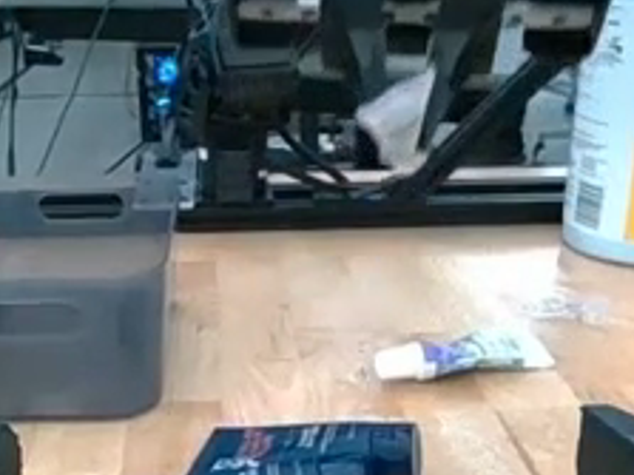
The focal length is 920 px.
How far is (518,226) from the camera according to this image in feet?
2.562

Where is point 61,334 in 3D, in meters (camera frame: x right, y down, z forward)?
(-0.127, 0.048, 0.442)

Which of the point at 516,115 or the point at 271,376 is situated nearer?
the point at 271,376

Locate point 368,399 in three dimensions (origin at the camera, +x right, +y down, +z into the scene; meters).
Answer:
(0.026, 0.087, 0.499)

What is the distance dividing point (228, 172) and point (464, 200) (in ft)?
0.650

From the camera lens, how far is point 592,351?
21.98 inches

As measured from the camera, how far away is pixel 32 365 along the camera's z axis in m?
0.449

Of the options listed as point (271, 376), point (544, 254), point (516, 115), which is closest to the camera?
point (271, 376)

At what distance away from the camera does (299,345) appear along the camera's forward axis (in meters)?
0.560

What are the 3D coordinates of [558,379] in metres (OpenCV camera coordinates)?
(0.131, 0.079, 0.522)

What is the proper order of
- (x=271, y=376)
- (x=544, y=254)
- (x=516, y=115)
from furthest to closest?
(x=516, y=115)
(x=544, y=254)
(x=271, y=376)

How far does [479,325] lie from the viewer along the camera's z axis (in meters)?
0.592

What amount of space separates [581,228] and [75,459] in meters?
0.435

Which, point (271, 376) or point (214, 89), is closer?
point (271, 376)

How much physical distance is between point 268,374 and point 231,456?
0.400ft

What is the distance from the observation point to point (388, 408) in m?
0.489

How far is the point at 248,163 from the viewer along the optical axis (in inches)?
30.62

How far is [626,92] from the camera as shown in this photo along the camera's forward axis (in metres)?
0.660

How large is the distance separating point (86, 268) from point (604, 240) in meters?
0.375

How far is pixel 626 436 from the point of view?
9.8cm

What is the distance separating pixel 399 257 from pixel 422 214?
0.082 m

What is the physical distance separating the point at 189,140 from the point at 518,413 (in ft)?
1.318

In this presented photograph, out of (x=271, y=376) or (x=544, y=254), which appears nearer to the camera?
(x=271, y=376)
